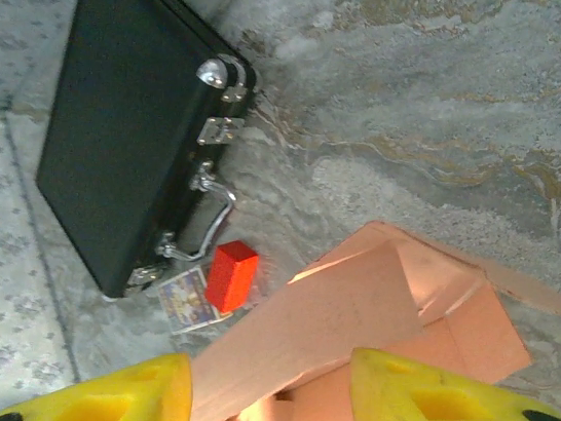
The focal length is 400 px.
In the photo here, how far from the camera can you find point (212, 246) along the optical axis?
0.409 m

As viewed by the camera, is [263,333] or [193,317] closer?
[263,333]

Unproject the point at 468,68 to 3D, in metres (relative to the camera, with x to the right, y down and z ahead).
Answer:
(0.114, -0.087, 0.249)

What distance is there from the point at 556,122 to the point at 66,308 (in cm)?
70.3

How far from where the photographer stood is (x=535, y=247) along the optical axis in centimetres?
24.1

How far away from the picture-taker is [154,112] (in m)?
0.331

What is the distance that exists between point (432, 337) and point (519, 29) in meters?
0.178

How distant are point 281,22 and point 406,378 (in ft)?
1.013

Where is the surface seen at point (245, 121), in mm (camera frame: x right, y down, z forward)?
(-32, -79, 359)

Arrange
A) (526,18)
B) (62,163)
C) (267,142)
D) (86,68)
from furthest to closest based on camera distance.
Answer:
(62,163) → (86,68) → (267,142) → (526,18)

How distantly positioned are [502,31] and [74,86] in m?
0.378

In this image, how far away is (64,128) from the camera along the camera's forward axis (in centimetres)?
43.0

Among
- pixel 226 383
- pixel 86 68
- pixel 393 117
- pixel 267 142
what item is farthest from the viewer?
pixel 86 68

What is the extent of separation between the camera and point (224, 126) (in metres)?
0.332

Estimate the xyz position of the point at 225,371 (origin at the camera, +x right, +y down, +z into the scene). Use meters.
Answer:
(-0.024, 0.070, 0.172)

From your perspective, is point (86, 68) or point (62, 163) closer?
point (86, 68)

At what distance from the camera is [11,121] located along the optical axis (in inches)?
26.50

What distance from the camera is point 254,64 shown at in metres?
0.346

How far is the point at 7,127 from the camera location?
28.31 inches

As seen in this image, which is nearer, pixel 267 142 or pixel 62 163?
pixel 267 142

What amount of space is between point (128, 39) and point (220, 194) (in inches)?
6.11

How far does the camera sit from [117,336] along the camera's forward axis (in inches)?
22.12

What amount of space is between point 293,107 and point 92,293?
1.453 ft
